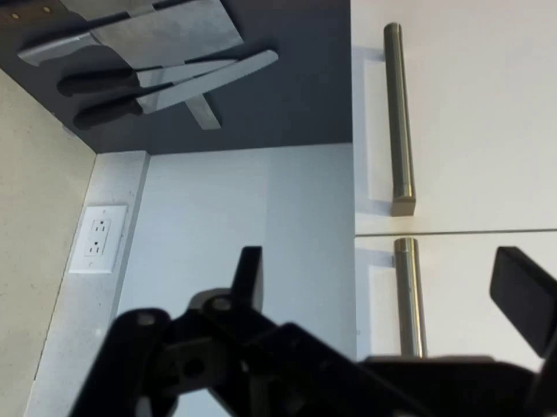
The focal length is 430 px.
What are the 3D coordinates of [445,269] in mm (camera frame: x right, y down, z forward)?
(122, 44, 305)

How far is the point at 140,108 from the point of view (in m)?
0.65

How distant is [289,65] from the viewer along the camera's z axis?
1.846ft

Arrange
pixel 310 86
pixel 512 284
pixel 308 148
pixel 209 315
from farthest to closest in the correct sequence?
pixel 308 148
pixel 310 86
pixel 512 284
pixel 209 315

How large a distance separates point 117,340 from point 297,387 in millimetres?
45

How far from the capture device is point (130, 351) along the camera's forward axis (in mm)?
95

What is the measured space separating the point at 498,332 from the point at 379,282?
0.09 meters

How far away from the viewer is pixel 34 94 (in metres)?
0.64

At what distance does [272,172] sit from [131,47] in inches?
11.50

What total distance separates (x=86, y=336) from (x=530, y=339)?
2.167 feet

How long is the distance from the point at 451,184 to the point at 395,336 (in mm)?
128

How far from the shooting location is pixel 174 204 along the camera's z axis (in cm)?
73.9

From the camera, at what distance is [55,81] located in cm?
61.2

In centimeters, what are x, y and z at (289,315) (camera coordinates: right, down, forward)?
(1.6, 15.7, 62.3)

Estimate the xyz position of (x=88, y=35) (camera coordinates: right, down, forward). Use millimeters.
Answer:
(-229, -209, 523)

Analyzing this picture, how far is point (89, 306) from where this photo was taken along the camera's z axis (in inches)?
26.55

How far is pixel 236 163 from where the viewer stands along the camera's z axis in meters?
0.75

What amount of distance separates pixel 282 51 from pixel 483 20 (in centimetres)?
24.0

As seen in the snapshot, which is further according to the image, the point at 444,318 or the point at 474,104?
the point at 474,104

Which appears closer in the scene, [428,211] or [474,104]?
[428,211]

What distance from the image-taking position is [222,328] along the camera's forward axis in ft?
0.34

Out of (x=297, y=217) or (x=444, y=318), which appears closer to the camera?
(x=444, y=318)

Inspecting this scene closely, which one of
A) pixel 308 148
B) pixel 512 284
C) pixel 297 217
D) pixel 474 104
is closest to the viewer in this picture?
pixel 512 284
